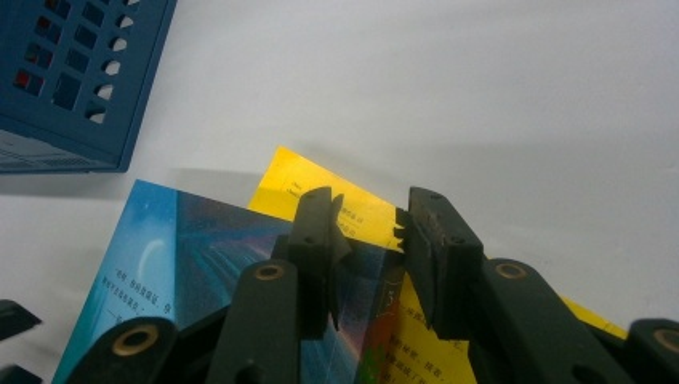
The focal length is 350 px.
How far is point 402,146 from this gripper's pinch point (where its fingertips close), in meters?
0.05

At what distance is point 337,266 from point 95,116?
23.8cm

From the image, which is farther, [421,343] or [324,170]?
[324,170]

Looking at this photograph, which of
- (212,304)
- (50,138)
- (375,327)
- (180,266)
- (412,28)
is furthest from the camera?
(50,138)

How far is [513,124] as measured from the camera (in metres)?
0.14

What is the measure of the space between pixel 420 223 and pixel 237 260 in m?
0.06

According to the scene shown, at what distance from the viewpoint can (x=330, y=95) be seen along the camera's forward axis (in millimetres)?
180

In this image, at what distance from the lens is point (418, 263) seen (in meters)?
0.09

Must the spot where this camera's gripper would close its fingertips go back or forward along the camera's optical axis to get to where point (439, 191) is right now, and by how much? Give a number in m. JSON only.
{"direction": "forward", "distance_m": 0.030}

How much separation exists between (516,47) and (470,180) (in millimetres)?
60

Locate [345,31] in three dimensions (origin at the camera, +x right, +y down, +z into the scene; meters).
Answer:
(0.003, -0.087, 0.187)

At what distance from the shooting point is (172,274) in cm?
14.0

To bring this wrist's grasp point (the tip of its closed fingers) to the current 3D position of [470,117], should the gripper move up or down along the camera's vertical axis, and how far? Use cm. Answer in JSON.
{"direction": "up", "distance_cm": 3.8}

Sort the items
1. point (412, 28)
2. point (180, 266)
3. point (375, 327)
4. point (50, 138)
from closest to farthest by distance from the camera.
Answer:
point (375, 327) → point (180, 266) → point (412, 28) → point (50, 138)

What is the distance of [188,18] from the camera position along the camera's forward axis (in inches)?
10.27

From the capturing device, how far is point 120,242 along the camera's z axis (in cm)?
17.3

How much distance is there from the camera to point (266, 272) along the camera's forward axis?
0.232 feet

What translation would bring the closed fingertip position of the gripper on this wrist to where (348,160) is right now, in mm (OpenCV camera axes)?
(-4, -21, 53)

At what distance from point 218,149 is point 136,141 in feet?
0.28

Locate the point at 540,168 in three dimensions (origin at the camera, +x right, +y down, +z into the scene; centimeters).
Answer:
(7.4, -0.9, 12.8)

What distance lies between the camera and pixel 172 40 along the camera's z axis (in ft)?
0.86

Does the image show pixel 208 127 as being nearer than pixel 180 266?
No

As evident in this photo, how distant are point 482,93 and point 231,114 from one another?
141 millimetres

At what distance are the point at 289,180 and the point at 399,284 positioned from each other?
74 millimetres

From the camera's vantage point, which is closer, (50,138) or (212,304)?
(212,304)

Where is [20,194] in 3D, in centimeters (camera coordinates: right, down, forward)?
(-28.5, 0.2, 30.9)

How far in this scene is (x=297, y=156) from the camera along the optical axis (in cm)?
15.6
